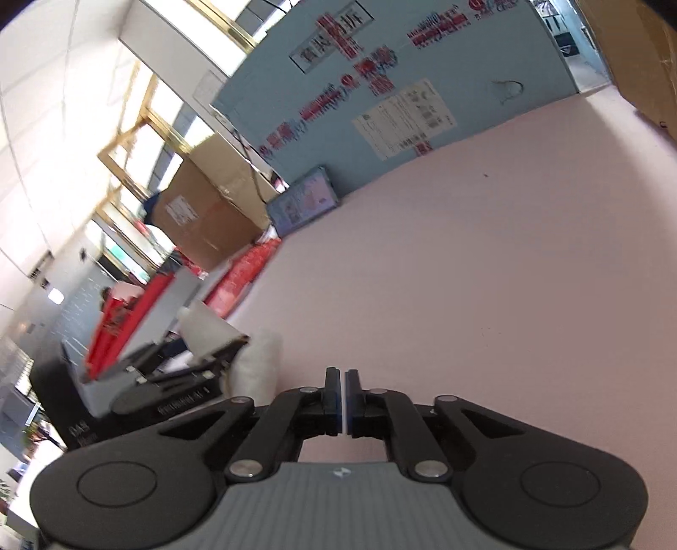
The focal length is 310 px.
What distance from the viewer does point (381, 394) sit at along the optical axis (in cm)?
9.7

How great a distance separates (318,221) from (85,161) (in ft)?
12.871

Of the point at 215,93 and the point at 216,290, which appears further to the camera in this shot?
the point at 215,93

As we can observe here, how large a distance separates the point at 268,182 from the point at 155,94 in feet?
9.816

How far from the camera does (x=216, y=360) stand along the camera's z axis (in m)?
0.236

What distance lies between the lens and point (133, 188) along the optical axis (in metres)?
2.706

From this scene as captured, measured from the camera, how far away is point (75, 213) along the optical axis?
320.7 cm

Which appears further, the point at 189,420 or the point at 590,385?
the point at 590,385

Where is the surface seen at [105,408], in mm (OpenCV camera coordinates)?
(-177, 82, 180)

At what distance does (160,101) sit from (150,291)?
299.3cm

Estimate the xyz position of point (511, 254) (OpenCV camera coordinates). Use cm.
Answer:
(10.9, -2.9, 17.9)

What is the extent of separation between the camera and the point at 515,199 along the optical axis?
0.208 metres

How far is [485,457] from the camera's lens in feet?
0.184

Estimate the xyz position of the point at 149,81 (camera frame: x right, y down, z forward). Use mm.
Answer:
(-1878, -2154, 2112)

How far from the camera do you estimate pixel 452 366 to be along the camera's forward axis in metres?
0.158

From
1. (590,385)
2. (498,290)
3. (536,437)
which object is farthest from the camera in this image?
(498,290)

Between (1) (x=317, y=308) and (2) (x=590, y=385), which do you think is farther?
(1) (x=317, y=308)

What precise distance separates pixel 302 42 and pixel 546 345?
441 millimetres

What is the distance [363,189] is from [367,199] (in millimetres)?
52

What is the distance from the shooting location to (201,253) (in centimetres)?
92.4

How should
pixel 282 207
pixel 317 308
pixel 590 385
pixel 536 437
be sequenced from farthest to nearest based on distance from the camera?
pixel 282 207 > pixel 317 308 > pixel 590 385 > pixel 536 437

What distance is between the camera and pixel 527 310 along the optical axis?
0.479 feet

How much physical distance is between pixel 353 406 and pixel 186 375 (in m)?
0.173
